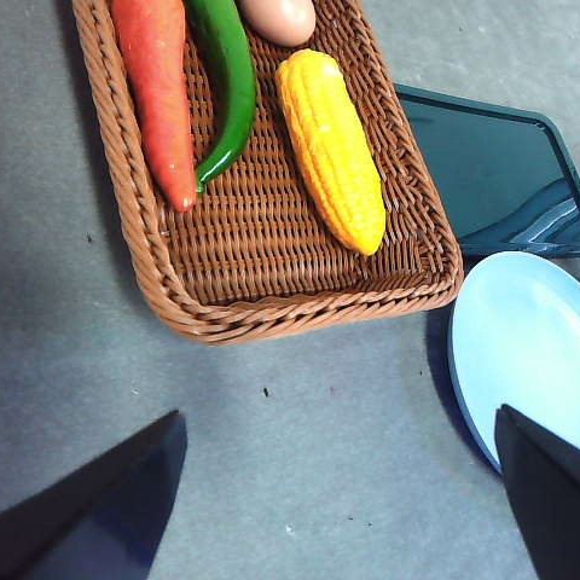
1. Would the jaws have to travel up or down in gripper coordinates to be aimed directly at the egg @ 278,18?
up
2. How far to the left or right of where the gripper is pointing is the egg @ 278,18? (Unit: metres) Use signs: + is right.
-0.046
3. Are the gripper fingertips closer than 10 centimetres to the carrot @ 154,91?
Nope
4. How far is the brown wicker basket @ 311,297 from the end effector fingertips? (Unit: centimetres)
17.5
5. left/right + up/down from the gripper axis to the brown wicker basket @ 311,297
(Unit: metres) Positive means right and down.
[-0.018, 0.036]
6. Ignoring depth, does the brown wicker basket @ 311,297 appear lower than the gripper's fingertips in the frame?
Nope
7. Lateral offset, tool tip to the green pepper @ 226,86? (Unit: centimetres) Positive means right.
-7.3
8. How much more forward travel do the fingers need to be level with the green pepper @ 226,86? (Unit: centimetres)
26.0
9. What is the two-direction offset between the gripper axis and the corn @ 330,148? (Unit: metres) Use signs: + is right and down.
[-0.009, -0.035]
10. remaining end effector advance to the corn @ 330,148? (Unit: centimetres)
24.5
